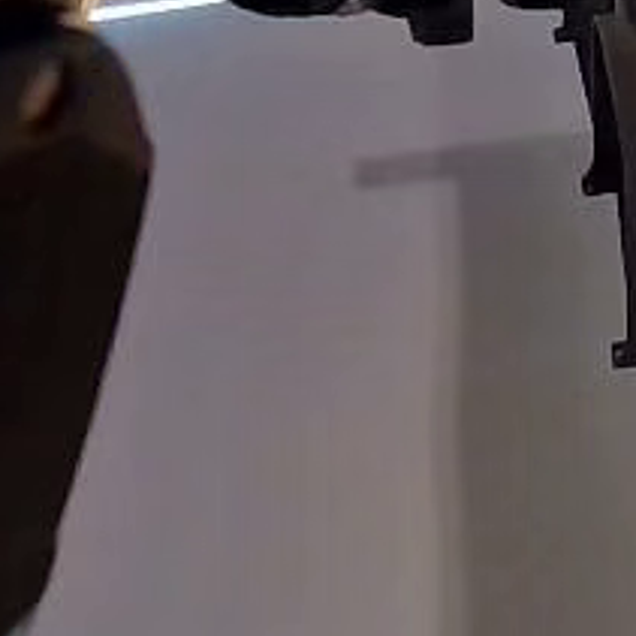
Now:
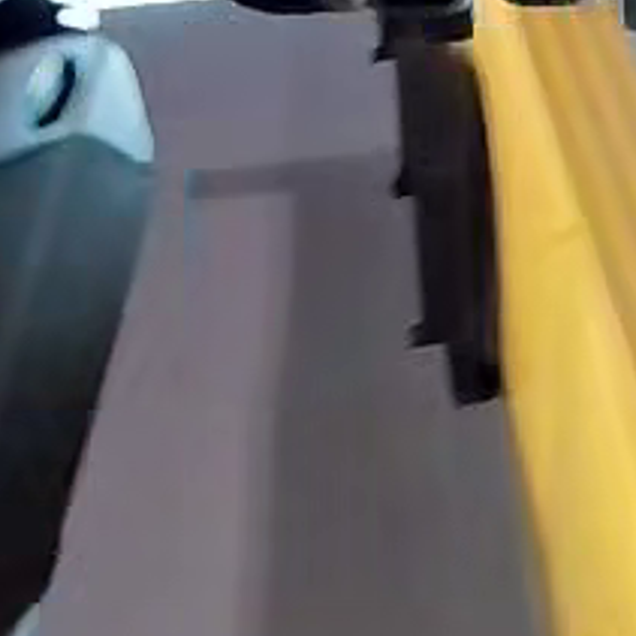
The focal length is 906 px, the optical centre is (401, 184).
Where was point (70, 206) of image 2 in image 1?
on the gripper
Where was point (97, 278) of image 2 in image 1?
on the gripper
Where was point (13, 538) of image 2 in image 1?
on the gripper
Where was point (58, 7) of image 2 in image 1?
on the gripper
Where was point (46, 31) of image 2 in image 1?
on the gripper
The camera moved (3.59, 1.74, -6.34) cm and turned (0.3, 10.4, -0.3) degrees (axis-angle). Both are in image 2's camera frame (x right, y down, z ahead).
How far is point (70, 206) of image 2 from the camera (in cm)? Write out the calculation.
Same point in image 1: it moves with the camera, so can't triangulate
Depth by eye ≈ 7.6 cm
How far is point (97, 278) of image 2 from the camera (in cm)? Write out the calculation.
Same point in image 1: it moves with the camera, so can't triangulate
Depth by eye ≈ 8.4 cm
